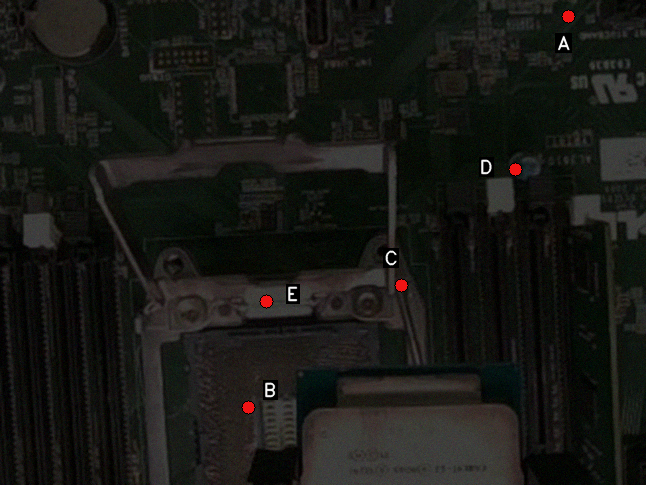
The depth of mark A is 0.200 meters.
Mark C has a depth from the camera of 0.205 meters.
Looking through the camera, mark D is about 0.201 meters away.
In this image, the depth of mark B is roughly 0.212 meters.
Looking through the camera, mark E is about 0.204 meters away.
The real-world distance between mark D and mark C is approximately 0.043 meters.
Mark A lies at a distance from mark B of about 0.135 meters.
